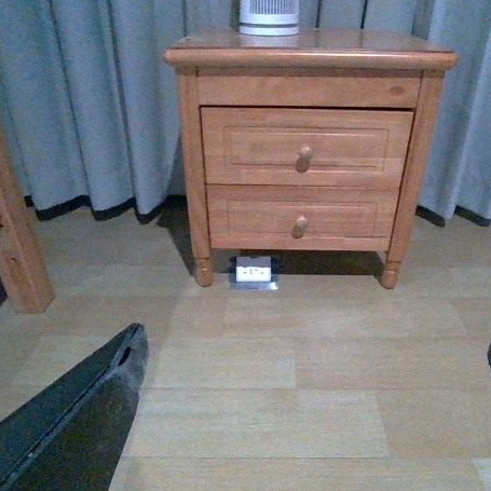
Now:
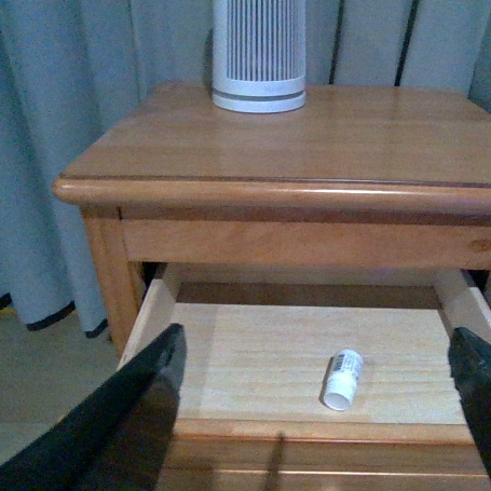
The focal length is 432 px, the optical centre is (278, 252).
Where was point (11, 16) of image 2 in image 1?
out of view
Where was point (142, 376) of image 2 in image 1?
on the gripper
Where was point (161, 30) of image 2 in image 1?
out of view
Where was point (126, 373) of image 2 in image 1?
on the gripper
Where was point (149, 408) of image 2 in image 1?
on the gripper
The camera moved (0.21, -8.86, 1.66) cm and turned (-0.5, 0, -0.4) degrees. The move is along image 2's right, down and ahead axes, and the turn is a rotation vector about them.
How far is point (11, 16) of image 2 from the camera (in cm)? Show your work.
In image 1: out of view, so can't triangulate
Depth ~ 58.0 cm
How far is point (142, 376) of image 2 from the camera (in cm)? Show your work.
In image 1: it moves with the camera, so can't triangulate
Depth ~ 8.1 cm
